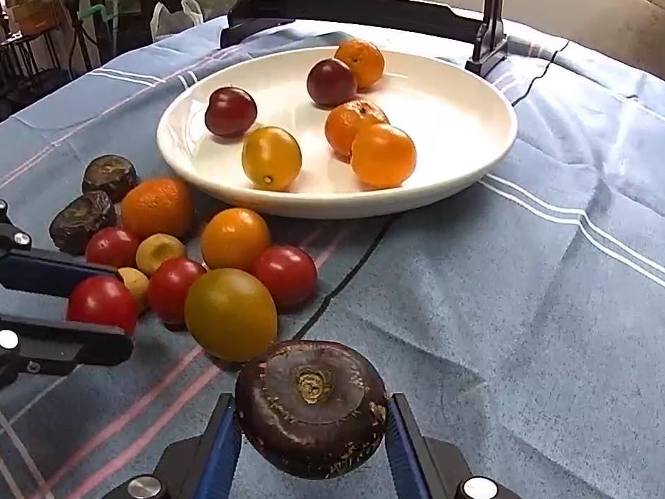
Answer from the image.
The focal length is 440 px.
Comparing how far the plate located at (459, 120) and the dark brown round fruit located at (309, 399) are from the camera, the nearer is the dark brown round fruit.
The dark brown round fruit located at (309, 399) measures 40 millimetres across.
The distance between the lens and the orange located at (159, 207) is 224 millimetres.
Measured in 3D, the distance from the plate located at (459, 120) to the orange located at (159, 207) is 230 millimetres.
